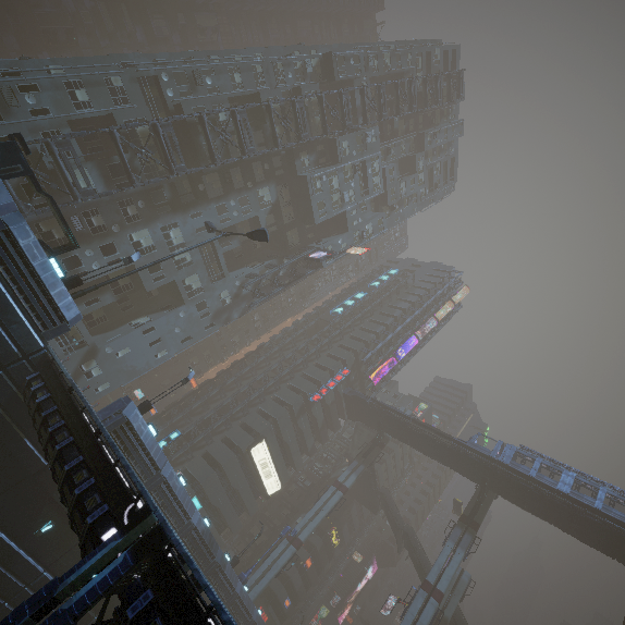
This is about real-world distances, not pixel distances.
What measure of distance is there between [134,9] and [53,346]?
5638 centimetres

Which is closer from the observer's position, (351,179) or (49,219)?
(49,219)

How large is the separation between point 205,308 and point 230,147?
1719cm

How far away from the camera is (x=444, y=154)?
68.3m

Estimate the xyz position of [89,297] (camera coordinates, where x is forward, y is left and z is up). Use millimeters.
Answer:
(32345, 20487, 1364)

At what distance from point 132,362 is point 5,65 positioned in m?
25.4

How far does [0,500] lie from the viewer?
17907mm

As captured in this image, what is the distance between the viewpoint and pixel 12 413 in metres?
17.2

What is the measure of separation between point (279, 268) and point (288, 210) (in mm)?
7932

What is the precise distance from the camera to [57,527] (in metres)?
20.1

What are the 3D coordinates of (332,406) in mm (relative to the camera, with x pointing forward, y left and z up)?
(56753, -3356, -15333)

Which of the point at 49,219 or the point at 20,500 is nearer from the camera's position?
the point at 20,500

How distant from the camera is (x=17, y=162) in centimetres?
1726

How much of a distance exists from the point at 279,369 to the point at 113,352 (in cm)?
2478

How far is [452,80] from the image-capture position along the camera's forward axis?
2331 inches

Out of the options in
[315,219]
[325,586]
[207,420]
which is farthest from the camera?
[325,586]

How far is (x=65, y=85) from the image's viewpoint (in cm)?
2666

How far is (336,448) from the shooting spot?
227ft

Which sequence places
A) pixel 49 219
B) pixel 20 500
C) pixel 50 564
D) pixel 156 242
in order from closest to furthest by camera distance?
pixel 20 500 < pixel 50 564 < pixel 49 219 < pixel 156 242

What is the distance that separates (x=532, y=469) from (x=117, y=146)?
52.6 metres

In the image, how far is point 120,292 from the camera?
34.2 metres

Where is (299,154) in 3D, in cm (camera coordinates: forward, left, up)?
(4173, 145, 1898)
